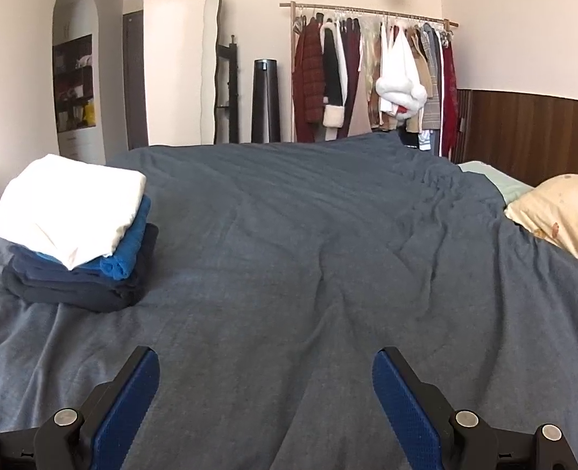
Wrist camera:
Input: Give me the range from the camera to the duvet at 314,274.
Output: 519 millimeters.
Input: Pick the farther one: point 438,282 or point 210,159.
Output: Point 210,159.
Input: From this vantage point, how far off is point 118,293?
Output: 403 millimeters.
